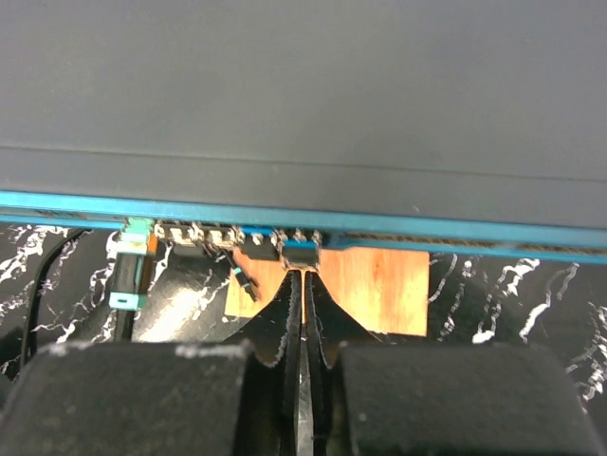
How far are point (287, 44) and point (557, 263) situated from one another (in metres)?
0.44

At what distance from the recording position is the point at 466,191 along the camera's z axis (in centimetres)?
11.8

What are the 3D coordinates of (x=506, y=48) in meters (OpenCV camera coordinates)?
(0.070, -0.064, 0.128)

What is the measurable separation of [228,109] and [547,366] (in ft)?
0.39

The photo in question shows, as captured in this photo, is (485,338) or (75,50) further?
(485,338)

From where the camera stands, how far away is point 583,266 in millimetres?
433

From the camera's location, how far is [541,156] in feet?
0.39

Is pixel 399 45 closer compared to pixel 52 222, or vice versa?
pixel 399 45

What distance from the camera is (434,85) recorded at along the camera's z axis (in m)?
0.13

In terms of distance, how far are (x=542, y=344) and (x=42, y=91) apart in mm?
492

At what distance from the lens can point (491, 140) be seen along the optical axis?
12.1 centimetres

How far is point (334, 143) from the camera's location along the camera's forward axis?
12.3 cm

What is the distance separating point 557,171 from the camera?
118 mm

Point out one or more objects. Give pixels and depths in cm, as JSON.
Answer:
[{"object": "small dark plug", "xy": [245, 283], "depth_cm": 40.5}, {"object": "teal connector", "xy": [128, 276], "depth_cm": 13.8}]

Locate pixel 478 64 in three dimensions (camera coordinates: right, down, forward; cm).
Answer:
(5.9, -5.8, 12.7)

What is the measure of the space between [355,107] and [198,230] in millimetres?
67

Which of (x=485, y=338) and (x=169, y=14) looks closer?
(x=169, y=14)

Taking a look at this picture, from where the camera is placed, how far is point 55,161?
4.92 inches
